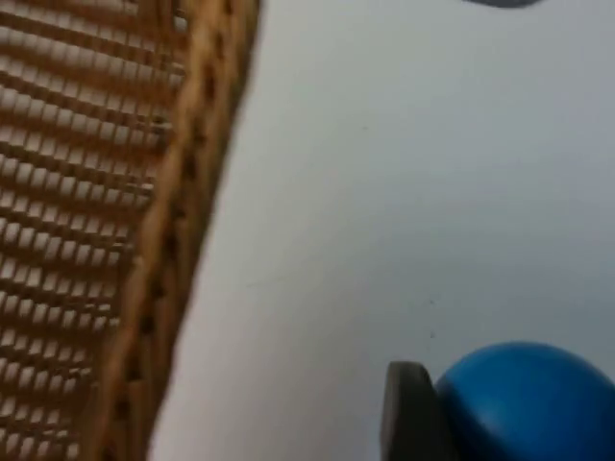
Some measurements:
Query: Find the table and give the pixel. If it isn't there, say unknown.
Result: (403, 173)
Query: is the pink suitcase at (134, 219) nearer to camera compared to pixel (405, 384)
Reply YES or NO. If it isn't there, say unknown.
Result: unknown
